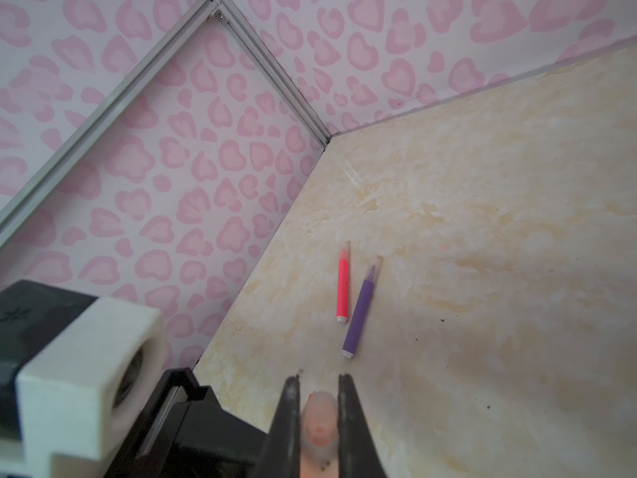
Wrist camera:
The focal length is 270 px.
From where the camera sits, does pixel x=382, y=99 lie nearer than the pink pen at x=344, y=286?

no

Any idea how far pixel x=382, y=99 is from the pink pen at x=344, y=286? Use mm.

The distance is about 430 mm.

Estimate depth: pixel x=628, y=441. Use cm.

Around 17.4 cm.

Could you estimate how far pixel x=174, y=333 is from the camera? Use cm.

The camera is 63.1 cm from pixel x=174, y=333.

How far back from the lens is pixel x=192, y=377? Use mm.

It's 157 mm away.

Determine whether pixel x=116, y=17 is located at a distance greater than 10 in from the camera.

yes

